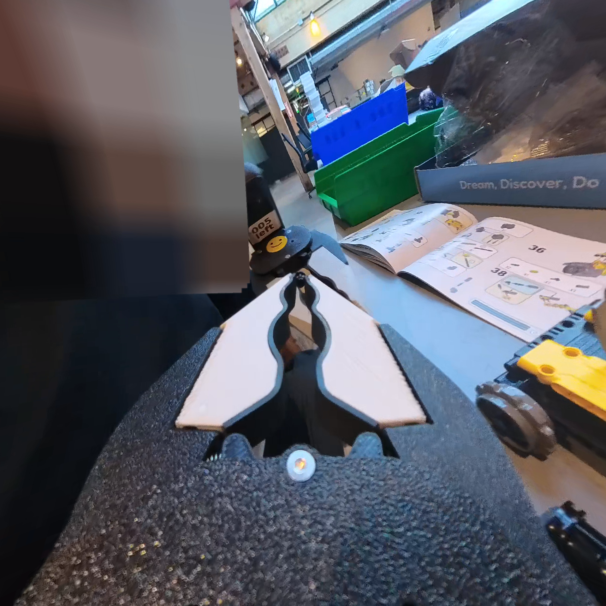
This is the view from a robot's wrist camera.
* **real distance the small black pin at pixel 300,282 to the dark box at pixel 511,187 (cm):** 33.8
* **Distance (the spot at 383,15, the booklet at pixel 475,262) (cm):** 741.1
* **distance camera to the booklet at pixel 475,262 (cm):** 26.1
